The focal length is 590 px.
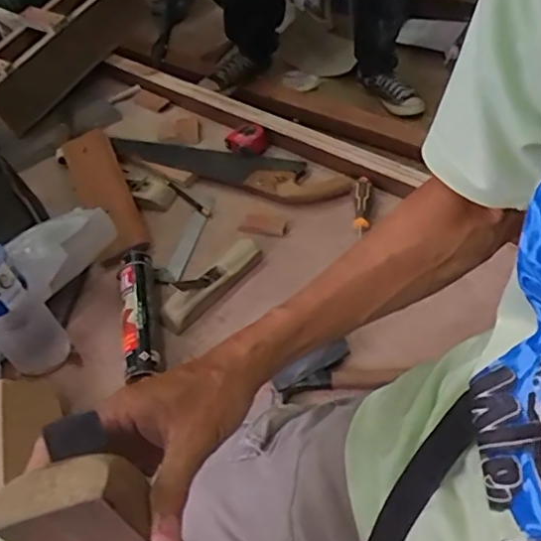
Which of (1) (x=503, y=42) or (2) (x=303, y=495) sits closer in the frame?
(1) (x=503, y=42)

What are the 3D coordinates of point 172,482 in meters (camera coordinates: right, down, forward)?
(-0.054, 0.119, 0.343)

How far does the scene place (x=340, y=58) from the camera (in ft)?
6.93

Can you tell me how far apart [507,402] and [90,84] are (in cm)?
124.4

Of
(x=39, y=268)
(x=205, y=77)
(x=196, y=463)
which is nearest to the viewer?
(x=196, y=463)

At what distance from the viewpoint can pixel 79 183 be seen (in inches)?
43.54

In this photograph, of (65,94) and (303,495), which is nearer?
(303,495)

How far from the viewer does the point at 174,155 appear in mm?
1180

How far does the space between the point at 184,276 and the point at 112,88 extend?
23.60 inches

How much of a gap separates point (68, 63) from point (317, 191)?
24.99 inches

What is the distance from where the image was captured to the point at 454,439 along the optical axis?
36.6 centimetres

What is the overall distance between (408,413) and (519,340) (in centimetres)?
13.7

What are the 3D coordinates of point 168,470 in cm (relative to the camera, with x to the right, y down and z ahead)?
(-5.6, 11.3, 34.6)

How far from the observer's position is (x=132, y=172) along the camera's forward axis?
113.8 centimetres

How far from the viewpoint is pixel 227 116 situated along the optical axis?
1216 millimetres

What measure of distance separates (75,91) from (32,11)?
19.0 centimetres

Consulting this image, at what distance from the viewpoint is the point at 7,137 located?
1.31 metres

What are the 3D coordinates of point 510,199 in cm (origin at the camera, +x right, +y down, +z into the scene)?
(16.8, -5.0, 39.1)

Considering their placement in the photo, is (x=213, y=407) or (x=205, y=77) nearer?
(x=213, y=407)

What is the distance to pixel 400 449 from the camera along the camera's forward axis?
0.43 meters

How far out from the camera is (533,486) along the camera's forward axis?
299mm

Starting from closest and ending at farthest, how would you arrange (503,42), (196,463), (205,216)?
(503,42), (196,463), (205,216)

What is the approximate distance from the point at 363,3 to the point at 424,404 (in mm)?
1485
